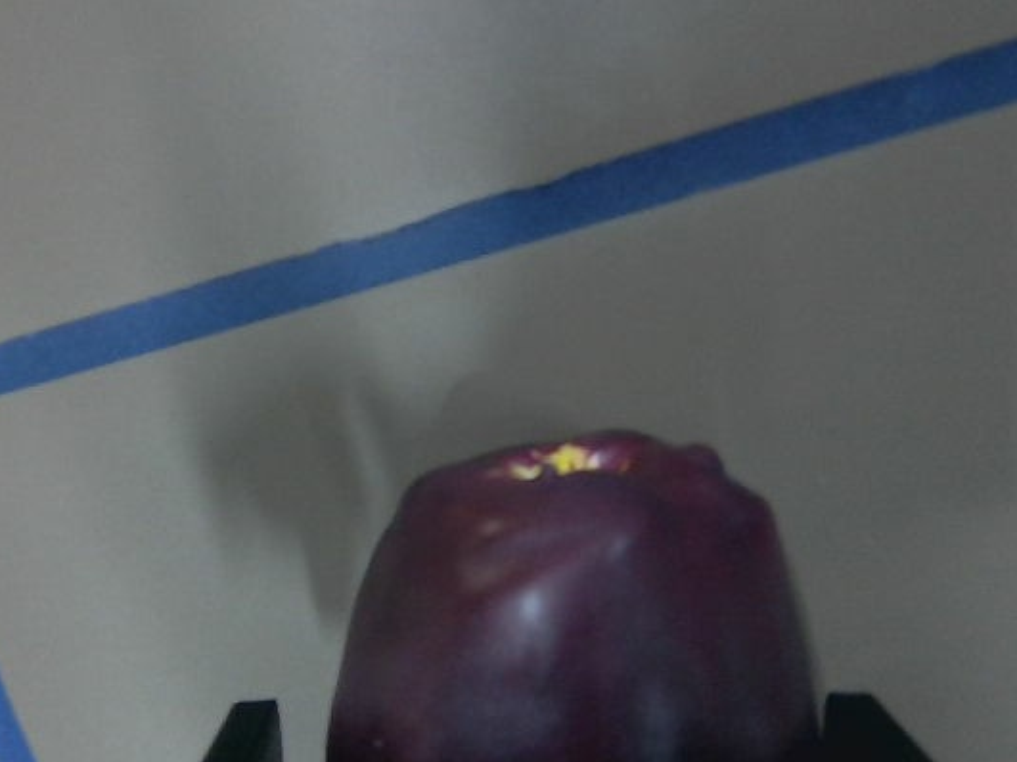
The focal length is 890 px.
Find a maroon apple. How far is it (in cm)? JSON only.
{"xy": [577, 661], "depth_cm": 13.3}
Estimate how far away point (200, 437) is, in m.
0.18
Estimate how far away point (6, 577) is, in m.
0.19
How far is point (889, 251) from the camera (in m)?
0.16
